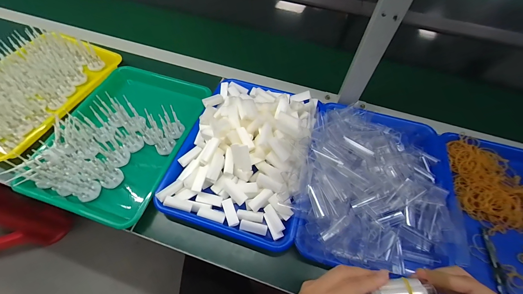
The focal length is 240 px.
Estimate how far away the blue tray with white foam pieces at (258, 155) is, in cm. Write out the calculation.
Endpoints: (235, 79), (236, 239)
Physical span ~ 30.6 cm
Apparent span = sqrt((236 - 235)**2 + (239 - 79)**2) = 160 px
Depth = focal length * physical span / apparent span = 240 * 30.6 / 160 = 45.9 cm
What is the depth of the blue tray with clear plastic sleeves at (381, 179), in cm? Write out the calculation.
Endpoints: (293, 201), (456, 201)
Physical span ~ 29.6 cm
Apparent span = 456 - 293 = 163 px
Depth = focal length * physical span / apparent span = 240 * 29.6 / 163 = 43.6 cm
